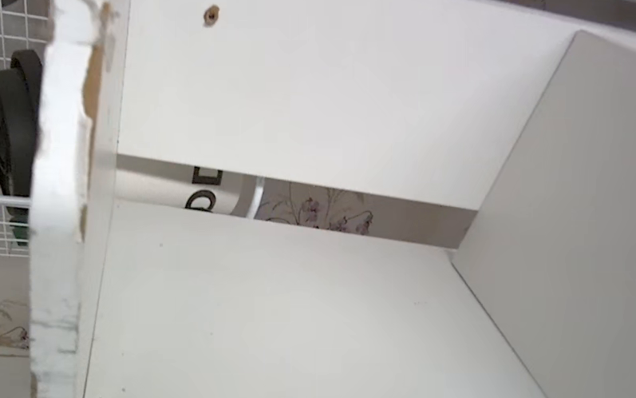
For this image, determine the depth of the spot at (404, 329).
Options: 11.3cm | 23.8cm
23.8cm
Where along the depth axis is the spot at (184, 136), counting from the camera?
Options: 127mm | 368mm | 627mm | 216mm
216mm
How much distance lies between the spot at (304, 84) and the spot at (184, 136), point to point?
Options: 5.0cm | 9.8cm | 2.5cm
5.0cm
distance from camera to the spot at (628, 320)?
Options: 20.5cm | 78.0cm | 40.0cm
20.5cm
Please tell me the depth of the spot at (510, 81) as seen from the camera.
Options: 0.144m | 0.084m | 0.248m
0.248m
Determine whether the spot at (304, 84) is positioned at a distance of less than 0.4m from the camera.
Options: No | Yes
Yes
